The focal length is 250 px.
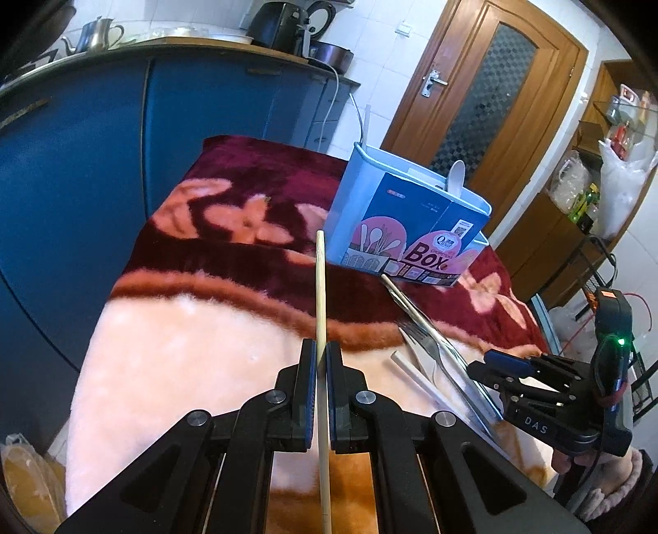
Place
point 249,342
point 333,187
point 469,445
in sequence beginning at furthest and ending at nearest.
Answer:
point 333,187
point 249,342
point 469,445

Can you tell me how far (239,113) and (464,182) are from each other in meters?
1.25

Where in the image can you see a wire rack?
(587,272)

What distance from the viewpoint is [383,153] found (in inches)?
9.17

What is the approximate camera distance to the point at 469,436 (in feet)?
0.18

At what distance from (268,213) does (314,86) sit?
0.89 metres

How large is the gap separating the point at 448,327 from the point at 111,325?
0.31 m

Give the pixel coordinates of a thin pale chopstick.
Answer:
(320,288)

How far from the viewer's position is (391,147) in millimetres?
1275

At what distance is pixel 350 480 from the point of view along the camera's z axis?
124 millimetres

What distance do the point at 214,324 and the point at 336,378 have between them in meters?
0.12

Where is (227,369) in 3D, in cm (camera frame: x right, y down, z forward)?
(-6.3, 5.8, 15.2)

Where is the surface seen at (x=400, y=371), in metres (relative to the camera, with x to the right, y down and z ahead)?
(0.063, 0.074, 0.192)

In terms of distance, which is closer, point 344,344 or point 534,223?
point 344,344

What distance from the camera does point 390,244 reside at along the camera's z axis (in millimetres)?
234

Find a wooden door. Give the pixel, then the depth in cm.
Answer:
(485,103), 89.8 cm

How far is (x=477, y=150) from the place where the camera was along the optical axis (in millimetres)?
1089

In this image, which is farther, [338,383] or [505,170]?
[505,170]

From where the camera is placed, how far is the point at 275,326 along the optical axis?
18.5 cm

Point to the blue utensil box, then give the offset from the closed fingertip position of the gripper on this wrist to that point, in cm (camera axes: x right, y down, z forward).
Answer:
(411, 222), offset (7.9, -8.7, 8.3)

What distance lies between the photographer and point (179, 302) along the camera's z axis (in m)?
0.17
